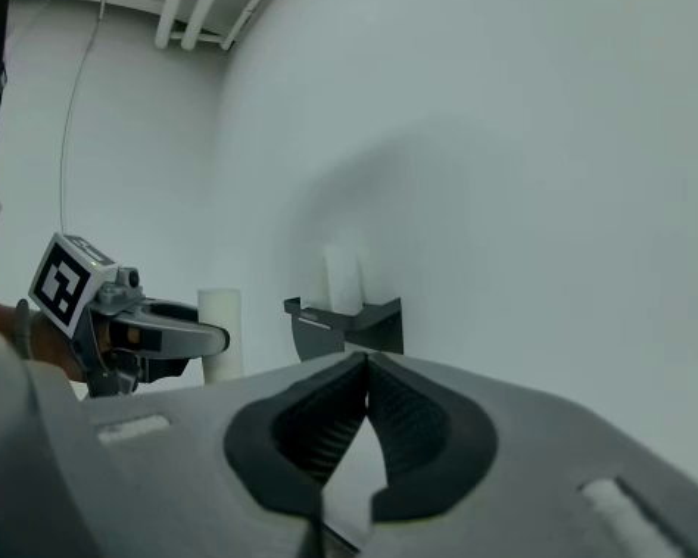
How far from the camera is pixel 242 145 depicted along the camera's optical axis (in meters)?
0.735

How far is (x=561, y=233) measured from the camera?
0.569ft

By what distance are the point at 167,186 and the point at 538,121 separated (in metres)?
1.507

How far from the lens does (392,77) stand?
0.279 m

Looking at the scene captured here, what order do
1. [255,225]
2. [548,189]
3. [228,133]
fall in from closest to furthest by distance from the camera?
[548,189], [255,225], [228,133]

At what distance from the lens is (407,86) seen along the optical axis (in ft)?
0.870

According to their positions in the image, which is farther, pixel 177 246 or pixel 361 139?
pixel 177 246

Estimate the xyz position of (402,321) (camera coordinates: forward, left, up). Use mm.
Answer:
(331, -80, -65)

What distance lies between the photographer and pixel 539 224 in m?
0.189

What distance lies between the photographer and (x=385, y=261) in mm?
342

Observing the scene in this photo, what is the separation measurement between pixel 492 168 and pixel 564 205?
92 mm

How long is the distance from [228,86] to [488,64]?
1.458 meters

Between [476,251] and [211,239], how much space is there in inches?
47.19

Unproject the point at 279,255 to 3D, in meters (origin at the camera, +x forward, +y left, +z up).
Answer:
(0.568, 0.184, 0.059)

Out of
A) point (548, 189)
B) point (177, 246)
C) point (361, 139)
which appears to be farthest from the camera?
point (177, 246)

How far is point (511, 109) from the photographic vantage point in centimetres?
17.8

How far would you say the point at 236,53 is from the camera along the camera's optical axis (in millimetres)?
913

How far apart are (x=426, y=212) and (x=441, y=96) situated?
0.569 feet

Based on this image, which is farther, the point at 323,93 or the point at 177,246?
the point at 177,246

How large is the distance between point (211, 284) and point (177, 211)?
457 millimetres

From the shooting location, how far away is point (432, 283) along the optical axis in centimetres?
29.1

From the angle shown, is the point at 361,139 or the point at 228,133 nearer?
the point at 361,139

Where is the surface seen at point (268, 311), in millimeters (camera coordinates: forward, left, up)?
(638, 234, -98)
